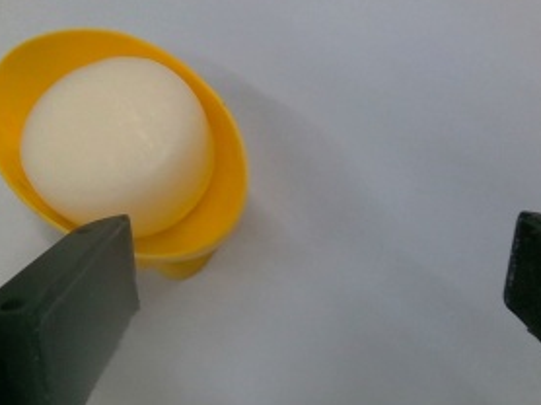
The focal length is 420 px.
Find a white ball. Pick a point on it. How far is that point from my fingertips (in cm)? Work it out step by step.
Where the fingertips would meet: at (314, 230), depth ≈ 11.2 cm
White ball: at (117, 147), depth ≈ 13.9 cm
Forward = object depth − fingertip depth = 13.9 − 11.2 = 2.7 cm
Right of the fingertips ≈ -6.3 cm
Down from the fingertips ≈ -2.6 cm
Total distance = √(forward² + right² + down²) = √(2.7² + (-6.3)² + (-2.6)²) = 7.3 cm
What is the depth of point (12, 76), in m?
0.177
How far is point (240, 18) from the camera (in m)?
0.248
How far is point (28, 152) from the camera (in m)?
0.146
